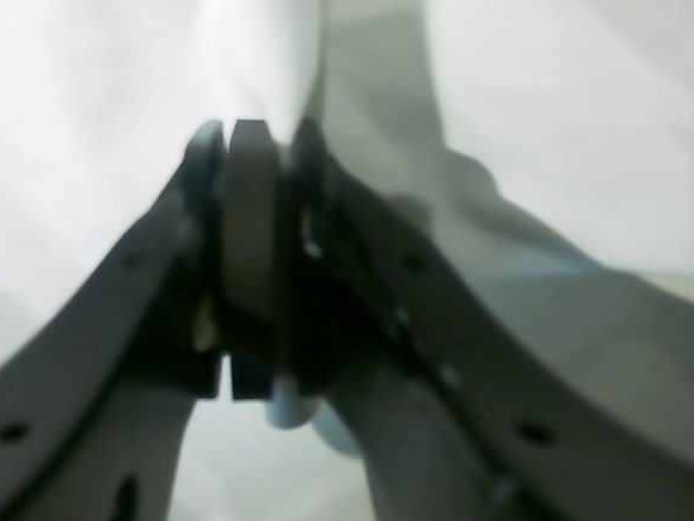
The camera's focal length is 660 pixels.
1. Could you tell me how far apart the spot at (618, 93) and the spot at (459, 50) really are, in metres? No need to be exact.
Close to 0.03 m.
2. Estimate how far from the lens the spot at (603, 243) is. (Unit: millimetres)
129 mm, roughly.
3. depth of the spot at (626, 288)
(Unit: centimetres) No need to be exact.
It's about 13 cm away.
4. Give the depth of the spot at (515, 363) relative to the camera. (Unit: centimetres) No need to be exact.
Roughly 7 cm.
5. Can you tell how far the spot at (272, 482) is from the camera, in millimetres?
It's 198 mm away.
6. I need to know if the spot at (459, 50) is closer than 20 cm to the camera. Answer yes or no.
yes
